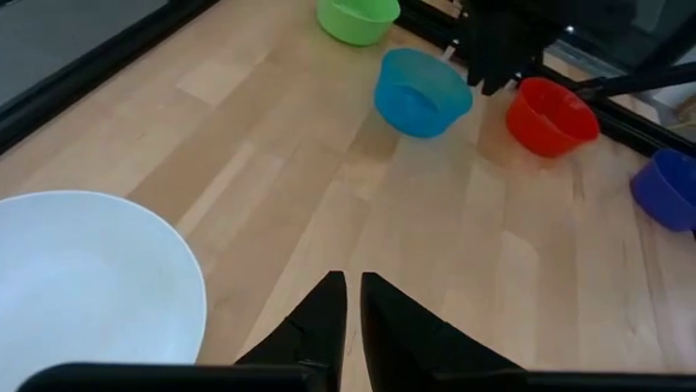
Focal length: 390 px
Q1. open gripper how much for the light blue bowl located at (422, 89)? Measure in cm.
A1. 11.3 centimetres

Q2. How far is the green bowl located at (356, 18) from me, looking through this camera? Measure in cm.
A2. 50.6 centimetres

